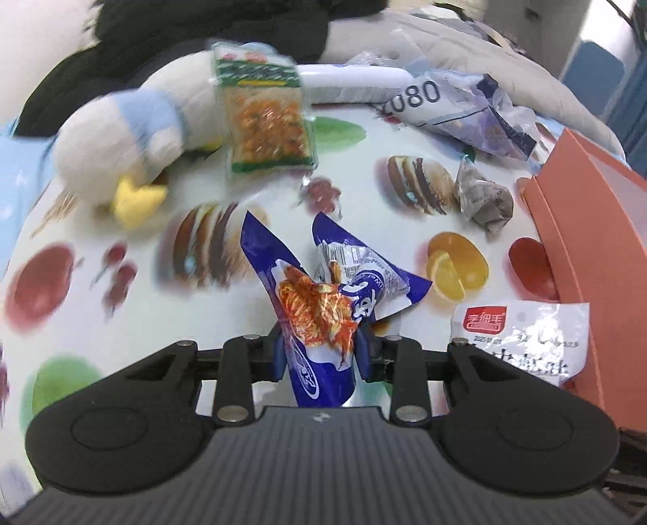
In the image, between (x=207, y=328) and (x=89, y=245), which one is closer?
(x=207, y=328)

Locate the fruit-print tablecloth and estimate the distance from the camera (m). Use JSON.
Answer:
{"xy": [363, 177], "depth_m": 0.312}

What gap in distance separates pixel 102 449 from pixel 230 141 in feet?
0.856

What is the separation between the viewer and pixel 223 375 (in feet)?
0.249

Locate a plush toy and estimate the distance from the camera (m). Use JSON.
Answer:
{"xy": [125, 137], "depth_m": 0.188}

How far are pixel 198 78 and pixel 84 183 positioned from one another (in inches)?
5.46

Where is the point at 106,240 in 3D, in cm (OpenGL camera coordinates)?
(-20.2, 1.3, -23.0)

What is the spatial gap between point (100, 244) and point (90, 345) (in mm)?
100

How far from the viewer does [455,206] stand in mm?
307

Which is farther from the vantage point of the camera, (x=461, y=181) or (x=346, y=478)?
(x=461, y=181)

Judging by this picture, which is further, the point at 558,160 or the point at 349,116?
the point at 349,116

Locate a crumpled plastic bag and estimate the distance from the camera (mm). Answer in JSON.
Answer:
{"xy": [477, 116], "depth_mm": 334}

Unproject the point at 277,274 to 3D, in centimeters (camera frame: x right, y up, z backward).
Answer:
(-2.2, -1.0, -14.4)

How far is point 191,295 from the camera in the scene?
21.4 cm

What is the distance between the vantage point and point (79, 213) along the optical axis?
241mm

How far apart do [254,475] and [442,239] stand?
0.273m

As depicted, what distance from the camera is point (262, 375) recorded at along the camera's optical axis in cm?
9.7

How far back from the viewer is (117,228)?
0.238 metres

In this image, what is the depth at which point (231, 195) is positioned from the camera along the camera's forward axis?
27.8 centimetres

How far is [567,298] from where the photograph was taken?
0.232 m

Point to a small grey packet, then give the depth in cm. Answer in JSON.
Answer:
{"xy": [481, 193], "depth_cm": 26.8}
